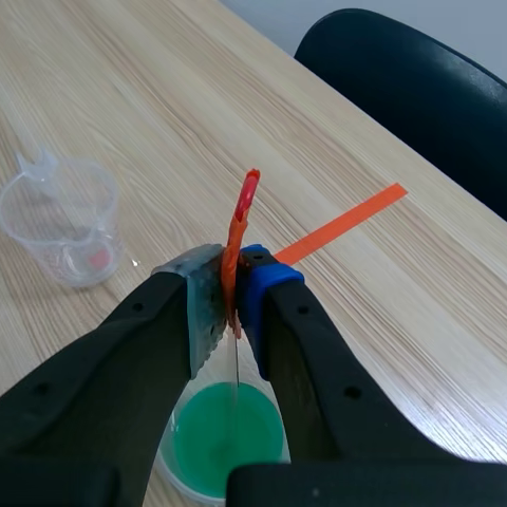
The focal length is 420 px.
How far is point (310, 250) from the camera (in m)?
0.43
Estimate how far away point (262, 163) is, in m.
0.49
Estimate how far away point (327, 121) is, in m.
0.55
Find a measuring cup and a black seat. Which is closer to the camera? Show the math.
Measuring cup: pixel (57, 208), depth ≈ 43.2 cm
Black seat: pixel (458, 115), depth ≈ 52.1 cm
Comparison: 43.2 < 52.1
Closer: measuring cup
